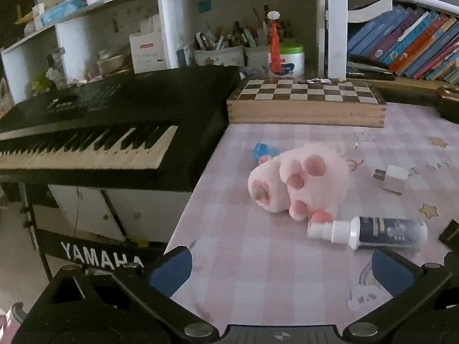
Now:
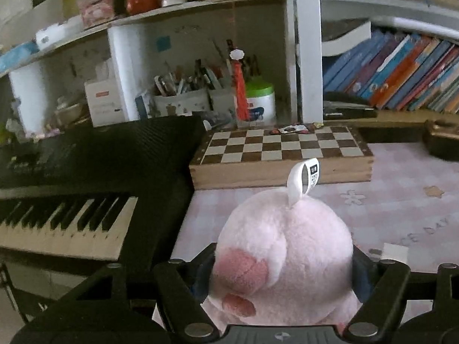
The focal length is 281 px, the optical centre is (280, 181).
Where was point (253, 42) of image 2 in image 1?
[287, 8]
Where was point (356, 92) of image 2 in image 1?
[378, 58]
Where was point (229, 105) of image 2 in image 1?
[263, 61]
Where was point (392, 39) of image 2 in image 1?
[412, 14]
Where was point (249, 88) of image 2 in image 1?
[282, 46]
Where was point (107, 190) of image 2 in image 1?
[150, 118]
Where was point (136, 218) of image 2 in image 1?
[177, 138]
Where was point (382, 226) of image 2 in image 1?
[389, 159]
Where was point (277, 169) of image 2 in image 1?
[303, 108]
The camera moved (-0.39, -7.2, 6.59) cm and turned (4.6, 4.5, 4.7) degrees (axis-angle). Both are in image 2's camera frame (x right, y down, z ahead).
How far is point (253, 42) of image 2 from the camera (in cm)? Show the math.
Match in image 1: (287, 8)
Lens distortion: too large to triangulate
Estimated depth ≈ 69.6 cm
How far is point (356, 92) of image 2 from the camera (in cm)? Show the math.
Match in image 1: (378, 58)
Lens distortion: too large to triangulate
Estimated depth ≈ 59.2 cm
